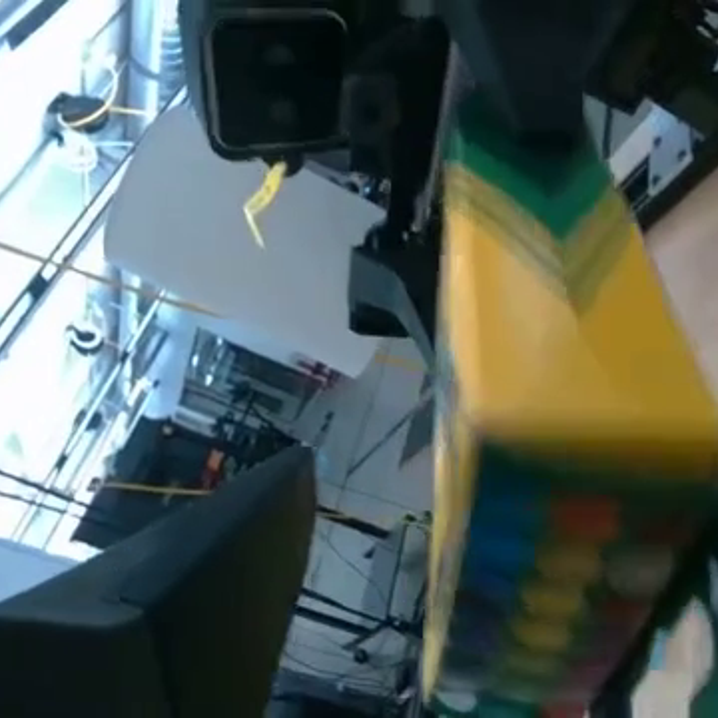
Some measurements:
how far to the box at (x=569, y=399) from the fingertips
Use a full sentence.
The box at (x=569, y=399) lies roughly 0.038 meters from the fingertips.

